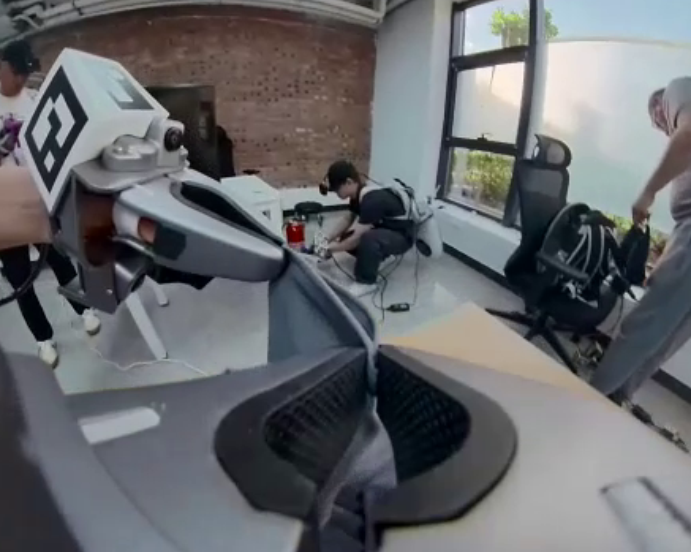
Input: How much distance separates the camera from point column 479, row 192?
1) 3.57 metres
2) 1.96 metres
Output: 2
Input: Which is closer to where the photo was taken from, point column 429, row 64 or point column 298, row 46?
1) point column 429, row 64
2) point column 298, row 46
Output: 1
Input: Along the viewing direction, how far away is point column 171, row 225?
1) 0.11 metres
2) 0.24 metres
Output: 1
Input: What is the distance between the camera and point column 274, row 113?
1) 2.27 metres
2) 4.70 metres
Output: 1
Input: How much farther than point column 154, row 214 is point column 369, row 78 from the camera?
1) 0.52 metres
2) 4.74 metres
3) 2.27 metres
4) 1.09 metres
Output: 3
